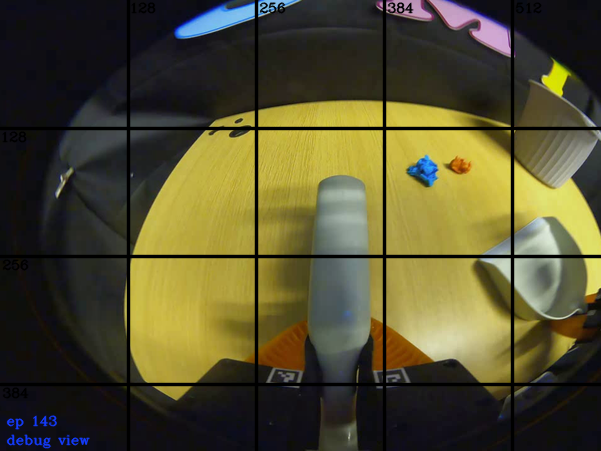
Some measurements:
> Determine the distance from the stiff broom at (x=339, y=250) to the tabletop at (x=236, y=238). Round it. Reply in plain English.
16 centimeters or so.
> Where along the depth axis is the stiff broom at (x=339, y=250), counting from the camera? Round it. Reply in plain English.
I'd say 12 centimeters.
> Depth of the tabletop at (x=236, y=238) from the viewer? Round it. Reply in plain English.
Estimated at 24 centimeters.
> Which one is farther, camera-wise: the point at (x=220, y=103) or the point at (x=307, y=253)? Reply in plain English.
The point at (x=220, y=103) is more distant.
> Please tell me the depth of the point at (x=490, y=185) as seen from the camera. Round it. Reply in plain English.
The point at (x=490, y=185) sits about 21 centimeters away.
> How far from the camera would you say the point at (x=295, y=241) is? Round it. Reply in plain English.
Its depth is about 23 centimeters.
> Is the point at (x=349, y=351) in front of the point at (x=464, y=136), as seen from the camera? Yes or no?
yes
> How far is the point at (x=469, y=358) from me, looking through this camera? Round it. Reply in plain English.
Roughly 10 centimeters.
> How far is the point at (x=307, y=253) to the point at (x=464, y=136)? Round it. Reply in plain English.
They're about 43 centimeters apart.
